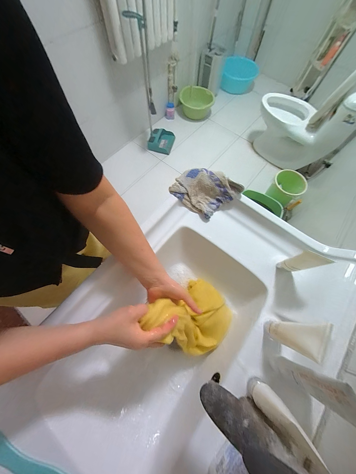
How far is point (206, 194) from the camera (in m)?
0.45
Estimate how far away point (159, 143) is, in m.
1.65
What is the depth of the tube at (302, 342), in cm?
30.6
